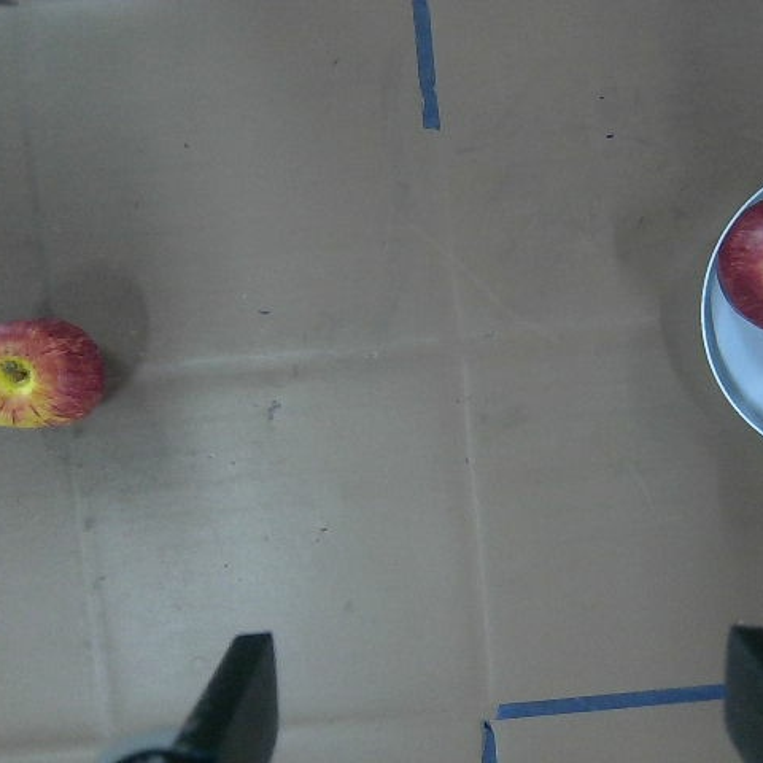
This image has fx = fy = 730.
| lateral move to align with the plate at (754,361) | Right: 17.5 centimeters. |
| forward end effector travel left to the plate at (754,361) | 28.7 centimeters. |
| Cam-frame end effector up/down to face the plate at (754,361) | Up. |
